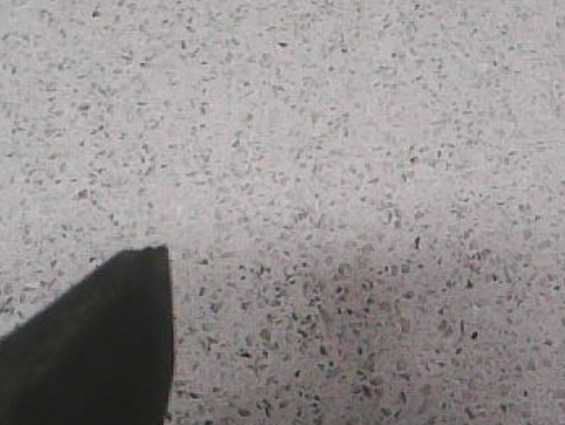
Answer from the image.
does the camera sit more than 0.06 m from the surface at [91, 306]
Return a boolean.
True
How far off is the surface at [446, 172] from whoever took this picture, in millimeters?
254 mm
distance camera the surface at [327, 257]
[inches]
9.8 in
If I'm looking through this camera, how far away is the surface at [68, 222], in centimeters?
25.7 cm
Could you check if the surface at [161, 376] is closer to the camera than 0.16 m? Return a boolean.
True
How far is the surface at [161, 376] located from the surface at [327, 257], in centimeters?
13.5 cm
